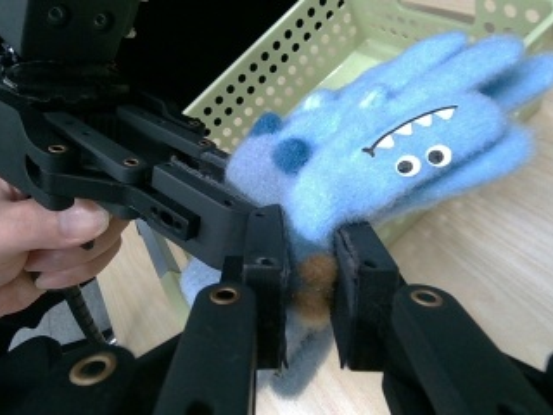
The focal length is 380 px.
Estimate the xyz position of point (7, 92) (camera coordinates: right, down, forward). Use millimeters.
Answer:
(-99, -42, 134)

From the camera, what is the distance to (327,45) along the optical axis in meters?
0.386

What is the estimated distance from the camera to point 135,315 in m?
0.374

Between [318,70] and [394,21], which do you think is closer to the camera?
[394,21]

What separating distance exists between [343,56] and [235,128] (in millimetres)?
139

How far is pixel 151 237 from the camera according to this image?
0.945 feet

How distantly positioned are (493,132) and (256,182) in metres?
0.062

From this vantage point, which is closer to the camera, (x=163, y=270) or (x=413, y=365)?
(x=413, y=365)

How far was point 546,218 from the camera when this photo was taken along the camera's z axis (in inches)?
9.34

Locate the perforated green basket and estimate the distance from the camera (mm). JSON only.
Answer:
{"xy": [306, 52], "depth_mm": 379}

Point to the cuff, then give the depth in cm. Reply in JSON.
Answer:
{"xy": [313, 286], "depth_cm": 9.0}

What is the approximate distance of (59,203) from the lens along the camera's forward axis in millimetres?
125

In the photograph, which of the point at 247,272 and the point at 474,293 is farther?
the point at 474,293

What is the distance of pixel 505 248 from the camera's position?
0.240 m

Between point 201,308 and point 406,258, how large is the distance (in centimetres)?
23.3

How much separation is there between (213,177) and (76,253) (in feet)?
0.281

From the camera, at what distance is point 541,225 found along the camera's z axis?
0.236 metres

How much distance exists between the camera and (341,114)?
111 mm

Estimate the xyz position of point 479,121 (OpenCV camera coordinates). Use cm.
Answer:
(4.4, -1.9, 8.3)
